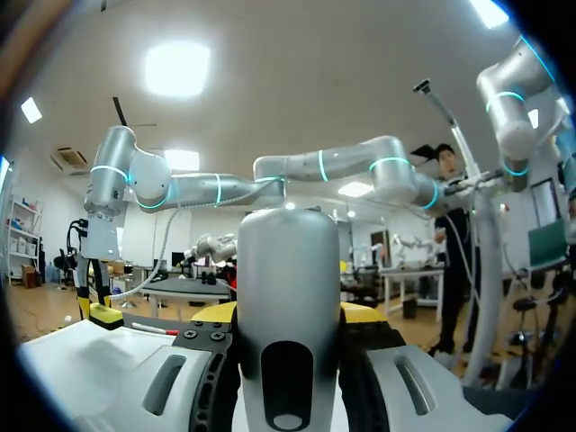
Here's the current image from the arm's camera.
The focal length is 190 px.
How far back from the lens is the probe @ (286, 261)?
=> about 75 mm
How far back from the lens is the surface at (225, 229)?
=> about 4595 mm
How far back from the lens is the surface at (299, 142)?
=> about 2603 mm
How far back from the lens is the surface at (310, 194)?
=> about 4473 mm
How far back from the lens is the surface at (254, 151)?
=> about 2782 mm
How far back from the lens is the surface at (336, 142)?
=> about 2583 mm
